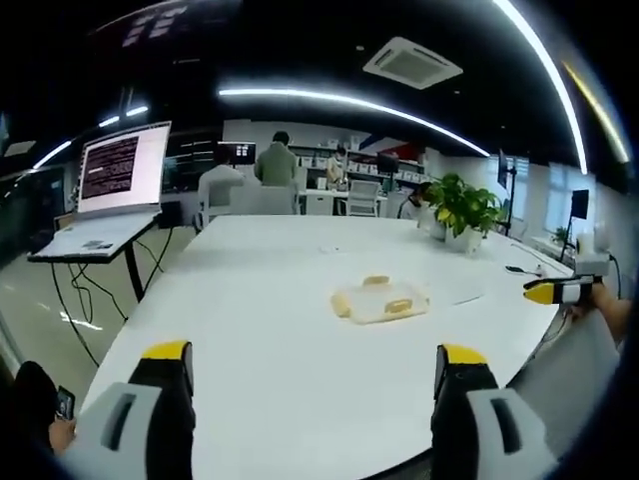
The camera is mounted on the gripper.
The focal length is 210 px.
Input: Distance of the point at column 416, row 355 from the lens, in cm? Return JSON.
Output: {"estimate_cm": 26.2}
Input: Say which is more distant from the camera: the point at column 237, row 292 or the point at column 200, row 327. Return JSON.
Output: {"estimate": "point at column 237, row 292"}
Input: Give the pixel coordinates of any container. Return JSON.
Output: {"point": [380, 299]}
